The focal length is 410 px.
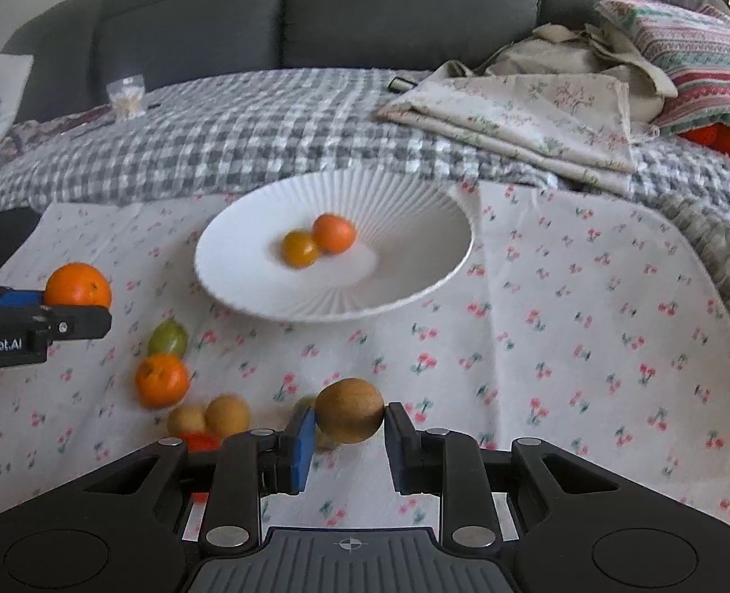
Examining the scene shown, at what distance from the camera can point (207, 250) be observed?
0.308 meters

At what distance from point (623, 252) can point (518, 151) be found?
6.43 inches

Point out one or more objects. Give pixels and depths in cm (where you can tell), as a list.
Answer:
- yellow-orange fruit (299, 249): 32.7 cm
- small brown fruit (350, 418): 13.3 cm
- striped cushion (717, 70)
- green fruit (168, 336): 26.0 cm
- plate (408, 284)

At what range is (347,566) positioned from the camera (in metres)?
0.050

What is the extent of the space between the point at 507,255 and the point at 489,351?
11.1 centimetres

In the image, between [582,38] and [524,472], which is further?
[582,38]

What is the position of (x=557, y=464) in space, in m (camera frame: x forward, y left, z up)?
(0.077, -0.041, -0.035)

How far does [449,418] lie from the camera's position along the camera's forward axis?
0.745ft

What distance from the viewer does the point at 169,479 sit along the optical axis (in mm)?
69

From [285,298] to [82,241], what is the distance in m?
0.321

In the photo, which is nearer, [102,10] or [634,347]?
[634,347]

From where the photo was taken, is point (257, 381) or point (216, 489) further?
point (257, 381)

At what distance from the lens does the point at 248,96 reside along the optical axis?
62.5 cm

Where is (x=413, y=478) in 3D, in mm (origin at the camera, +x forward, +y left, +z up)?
(94, -12, -43)

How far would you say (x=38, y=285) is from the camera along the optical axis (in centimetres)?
36.0

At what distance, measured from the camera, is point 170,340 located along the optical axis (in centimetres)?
26.0

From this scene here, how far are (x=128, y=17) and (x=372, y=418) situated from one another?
1256mm

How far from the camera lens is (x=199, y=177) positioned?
45.6 cm
